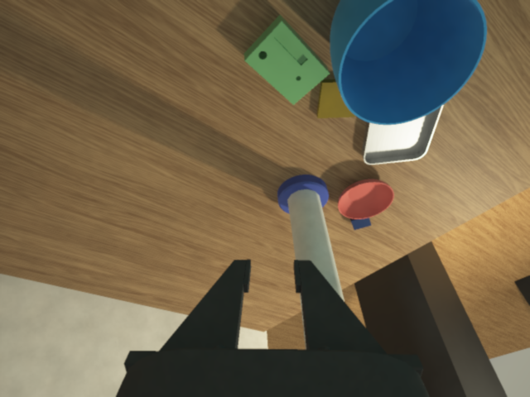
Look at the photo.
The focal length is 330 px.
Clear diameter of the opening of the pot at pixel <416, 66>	13cm
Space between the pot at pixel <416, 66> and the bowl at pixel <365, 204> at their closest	19cm
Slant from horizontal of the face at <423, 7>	73°
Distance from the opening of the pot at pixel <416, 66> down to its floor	11cm
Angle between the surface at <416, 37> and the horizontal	73°
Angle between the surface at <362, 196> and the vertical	90°
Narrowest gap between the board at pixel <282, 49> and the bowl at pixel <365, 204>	19cm
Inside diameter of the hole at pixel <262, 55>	1cm
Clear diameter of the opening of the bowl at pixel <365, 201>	10cm
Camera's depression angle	42°
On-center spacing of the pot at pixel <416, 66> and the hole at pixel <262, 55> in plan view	13cm
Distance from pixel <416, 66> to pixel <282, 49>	16cm
